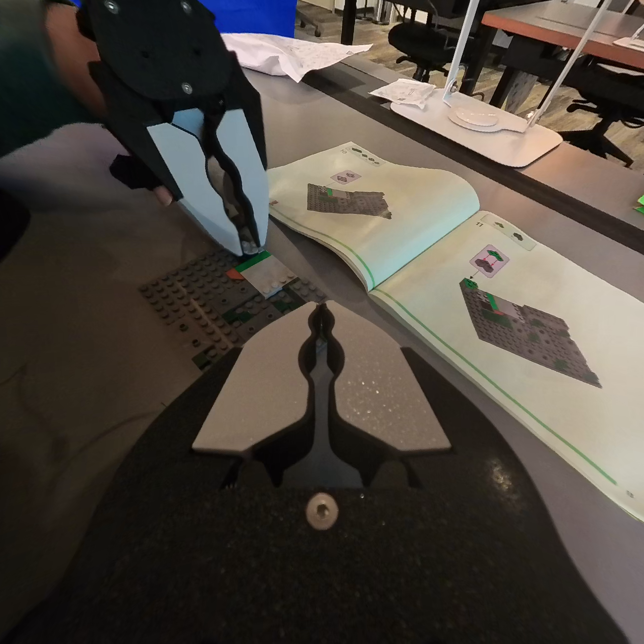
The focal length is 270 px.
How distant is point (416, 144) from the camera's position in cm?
36.6

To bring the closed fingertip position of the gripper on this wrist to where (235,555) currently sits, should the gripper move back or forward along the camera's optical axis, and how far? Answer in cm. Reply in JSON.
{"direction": "back", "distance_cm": 10.0}

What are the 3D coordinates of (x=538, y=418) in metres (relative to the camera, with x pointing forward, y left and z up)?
(0.168, -0.135, -0.060)

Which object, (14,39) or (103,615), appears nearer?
(103,615)

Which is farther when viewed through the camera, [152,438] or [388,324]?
[388,324]

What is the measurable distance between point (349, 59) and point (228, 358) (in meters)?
0.719

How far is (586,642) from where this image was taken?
0.037 m

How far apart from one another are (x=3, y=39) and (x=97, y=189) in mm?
114

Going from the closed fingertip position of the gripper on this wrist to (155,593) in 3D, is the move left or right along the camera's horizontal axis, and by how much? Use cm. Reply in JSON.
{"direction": "left", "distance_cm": 2.5}

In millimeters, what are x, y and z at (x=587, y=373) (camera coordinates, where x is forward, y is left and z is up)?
(188, -185, -36)

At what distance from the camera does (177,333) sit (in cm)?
18.3

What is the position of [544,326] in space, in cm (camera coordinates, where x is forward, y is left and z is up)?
(20.8, -17.1, -0.4)

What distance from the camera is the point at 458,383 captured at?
7.11 inches

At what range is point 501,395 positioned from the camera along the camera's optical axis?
0.175 metres

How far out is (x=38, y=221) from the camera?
238 mm

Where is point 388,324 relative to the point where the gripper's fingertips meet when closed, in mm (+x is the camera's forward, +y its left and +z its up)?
(59, -50, -10)

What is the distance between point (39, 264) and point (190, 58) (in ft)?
0.621

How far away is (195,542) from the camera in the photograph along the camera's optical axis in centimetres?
4.6

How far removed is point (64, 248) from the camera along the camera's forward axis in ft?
0.733

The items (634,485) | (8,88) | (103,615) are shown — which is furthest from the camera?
(8,88)

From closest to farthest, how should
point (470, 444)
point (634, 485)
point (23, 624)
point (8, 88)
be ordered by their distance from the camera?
point (470, 444) < point (23, 624) < point (634, 485) < point (8, 88)

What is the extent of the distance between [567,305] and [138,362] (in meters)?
0.326

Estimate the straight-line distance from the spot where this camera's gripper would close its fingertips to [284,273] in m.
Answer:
0.085

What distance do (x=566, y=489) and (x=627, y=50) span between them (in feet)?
5.133

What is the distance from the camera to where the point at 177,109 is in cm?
17.6

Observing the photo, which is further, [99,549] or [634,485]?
[634,485]

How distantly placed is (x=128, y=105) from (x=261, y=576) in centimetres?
22.4
